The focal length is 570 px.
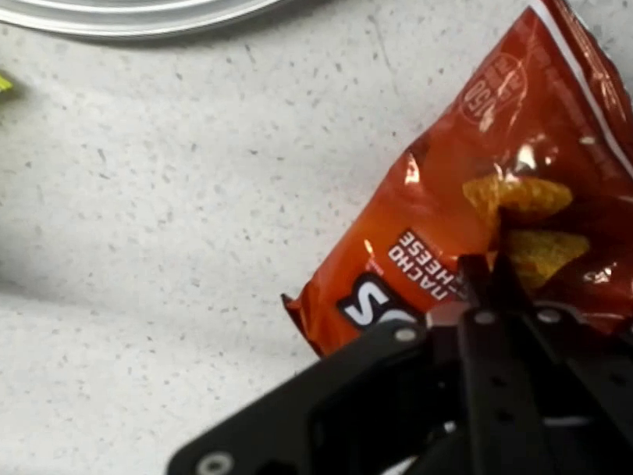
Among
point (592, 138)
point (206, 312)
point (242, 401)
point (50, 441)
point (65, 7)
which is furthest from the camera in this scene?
point (50, 441)

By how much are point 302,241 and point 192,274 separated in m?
0.050

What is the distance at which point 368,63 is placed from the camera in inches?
7.23

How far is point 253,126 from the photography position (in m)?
0.202

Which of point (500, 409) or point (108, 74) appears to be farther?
point (108, 74)

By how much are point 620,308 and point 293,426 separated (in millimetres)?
104

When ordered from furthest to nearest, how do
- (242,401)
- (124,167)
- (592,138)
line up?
(242,401)
(124,167)
(592,138)

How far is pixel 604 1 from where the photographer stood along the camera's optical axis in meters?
0.161

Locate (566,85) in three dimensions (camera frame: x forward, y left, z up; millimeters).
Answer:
(141, -64, 39)

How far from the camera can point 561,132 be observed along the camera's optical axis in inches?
5.61

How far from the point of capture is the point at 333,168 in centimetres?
20.5

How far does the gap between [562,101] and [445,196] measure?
4.0 centimetres

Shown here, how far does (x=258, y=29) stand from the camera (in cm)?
18.5

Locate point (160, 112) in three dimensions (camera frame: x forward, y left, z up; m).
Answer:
(0.206, 0.054, 0.044)

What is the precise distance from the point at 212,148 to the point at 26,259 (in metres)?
0.101

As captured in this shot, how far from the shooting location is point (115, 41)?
0.196m

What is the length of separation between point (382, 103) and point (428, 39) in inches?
1.00

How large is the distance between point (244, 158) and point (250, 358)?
0.096m

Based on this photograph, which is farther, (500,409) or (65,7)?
(65,7)

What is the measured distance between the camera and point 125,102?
20.7 centimetres

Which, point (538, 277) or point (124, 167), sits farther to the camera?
point (124, 167)

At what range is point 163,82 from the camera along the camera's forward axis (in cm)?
20.1

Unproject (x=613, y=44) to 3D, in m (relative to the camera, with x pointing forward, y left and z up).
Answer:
(0.166, -0.091, 0.059)
